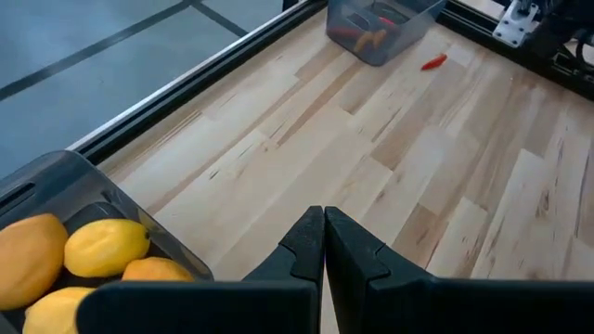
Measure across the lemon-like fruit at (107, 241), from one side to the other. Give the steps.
True size: about 4.9 cm
Opposite edges: (107, 219), (107, 276)
Size in the image = 276 - 219 = 57 px
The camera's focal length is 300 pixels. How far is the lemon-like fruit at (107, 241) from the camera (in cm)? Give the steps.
Depth = focal length * true size / size in the image = 300 * 4.9 / 57 = 25.8 cm
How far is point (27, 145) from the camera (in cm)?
131.2
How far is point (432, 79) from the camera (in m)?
0.500
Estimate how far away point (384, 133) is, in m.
0.425
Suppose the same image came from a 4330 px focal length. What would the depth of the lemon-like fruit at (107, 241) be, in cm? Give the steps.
Depth = focal length * true size / size in the image = 4330 * 4.9 / 57 = 372.2 cm
